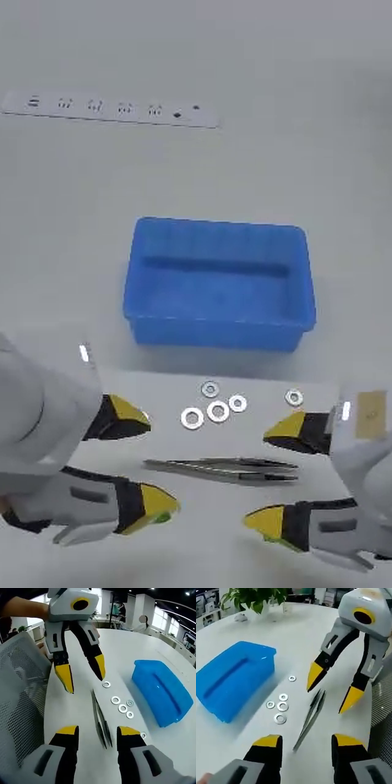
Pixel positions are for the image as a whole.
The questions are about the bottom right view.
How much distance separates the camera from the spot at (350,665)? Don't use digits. Two hundred seventy-eight millimetres
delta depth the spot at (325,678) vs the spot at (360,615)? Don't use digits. One hundred fifty-one millimetres
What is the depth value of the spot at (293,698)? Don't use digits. Two hundred three millimetres
